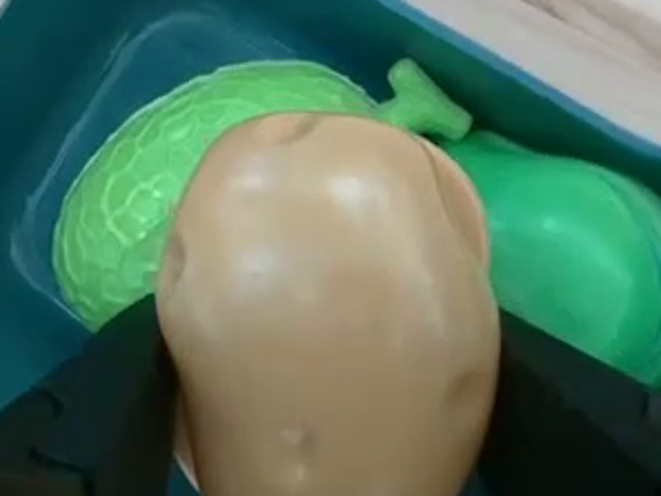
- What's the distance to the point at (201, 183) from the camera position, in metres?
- Its depth is about 0.084 metres.
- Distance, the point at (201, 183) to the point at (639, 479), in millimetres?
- 53 millimetres
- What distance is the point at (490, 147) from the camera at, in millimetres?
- Somewhere near 131 millimetres.
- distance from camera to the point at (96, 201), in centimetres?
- It's roughly 12.1 centimetres from the lens.
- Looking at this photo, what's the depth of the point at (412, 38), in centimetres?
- It's about 12.8 centimetres away.
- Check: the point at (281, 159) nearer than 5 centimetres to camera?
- no
